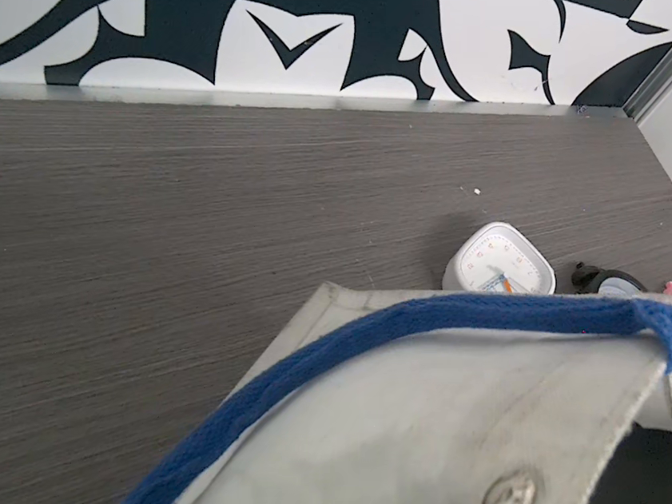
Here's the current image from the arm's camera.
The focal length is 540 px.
distance from camera to the point at <249, 231>: 0.473 m.
distance from camera to the point at <85, 11>: 0.485 m.
distance from camera to the point at <317, 172>: 0.531 m.
distance from camera to the point at <224, 271>: 0.446 m.
